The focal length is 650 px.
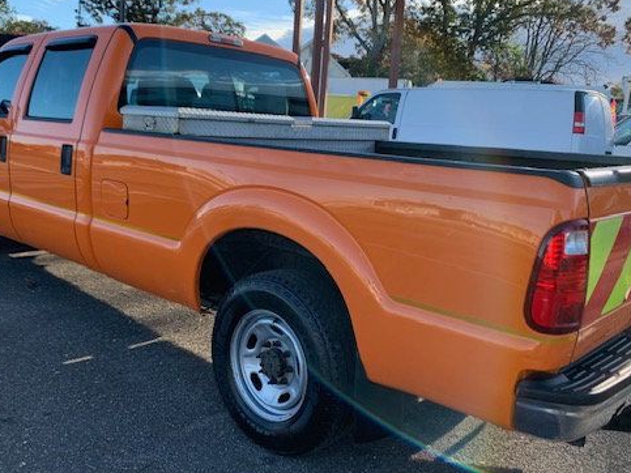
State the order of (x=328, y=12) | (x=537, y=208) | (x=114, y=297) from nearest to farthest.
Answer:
(x=537, y=208), (x=114, y=297), (x=328, y=12)

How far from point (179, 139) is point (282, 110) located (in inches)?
69.0

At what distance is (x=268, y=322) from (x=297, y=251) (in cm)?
37

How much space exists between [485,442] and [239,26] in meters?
52.0

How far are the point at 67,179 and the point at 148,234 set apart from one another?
2.81ft

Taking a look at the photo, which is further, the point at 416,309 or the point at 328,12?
the point at 328,12

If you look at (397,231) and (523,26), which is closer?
(397,231)

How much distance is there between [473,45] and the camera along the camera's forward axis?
33870 mm

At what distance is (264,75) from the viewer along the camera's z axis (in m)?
4.74

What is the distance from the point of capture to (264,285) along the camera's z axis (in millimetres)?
2923

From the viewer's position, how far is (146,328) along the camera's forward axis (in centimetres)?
455

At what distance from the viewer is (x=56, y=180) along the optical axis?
13.4 feet

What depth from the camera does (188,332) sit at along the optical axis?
4.52 m

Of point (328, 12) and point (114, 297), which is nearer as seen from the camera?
point (114, 297)

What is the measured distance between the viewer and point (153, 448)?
119 inches

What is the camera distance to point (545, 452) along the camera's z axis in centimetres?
325

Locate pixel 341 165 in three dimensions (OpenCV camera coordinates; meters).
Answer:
(0.10, -0.28, 2.57)

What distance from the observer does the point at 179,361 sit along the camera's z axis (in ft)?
13.2

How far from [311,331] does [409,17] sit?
34770 millimetres

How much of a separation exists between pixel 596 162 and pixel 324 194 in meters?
1.74

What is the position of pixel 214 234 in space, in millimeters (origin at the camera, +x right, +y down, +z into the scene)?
(-486, -10, 3124)

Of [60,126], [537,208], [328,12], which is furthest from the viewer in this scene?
[328,12]

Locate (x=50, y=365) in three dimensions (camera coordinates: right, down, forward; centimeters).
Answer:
(-156, 76, 382)
